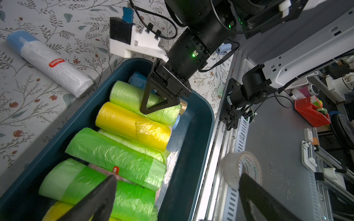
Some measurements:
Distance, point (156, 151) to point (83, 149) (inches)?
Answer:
4.5
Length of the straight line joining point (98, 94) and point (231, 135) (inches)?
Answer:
15.1
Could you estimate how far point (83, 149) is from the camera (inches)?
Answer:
7.0
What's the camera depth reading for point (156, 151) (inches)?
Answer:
9.3
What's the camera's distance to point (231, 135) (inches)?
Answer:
16.1
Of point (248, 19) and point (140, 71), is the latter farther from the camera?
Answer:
yes
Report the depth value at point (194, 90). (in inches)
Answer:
16.4
